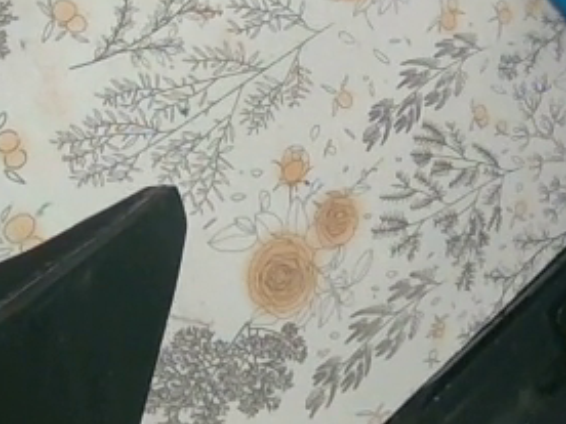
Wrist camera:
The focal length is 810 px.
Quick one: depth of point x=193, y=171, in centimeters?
Around 39.4 centimeters.

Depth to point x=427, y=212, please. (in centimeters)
Around 46.5 centimeters.

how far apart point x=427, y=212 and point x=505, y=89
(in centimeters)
Around 9.8 centimeters.

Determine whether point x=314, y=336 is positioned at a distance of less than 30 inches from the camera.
Yes.

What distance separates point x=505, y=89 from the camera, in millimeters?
Around 490 millimeters.

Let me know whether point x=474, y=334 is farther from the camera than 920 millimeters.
No.

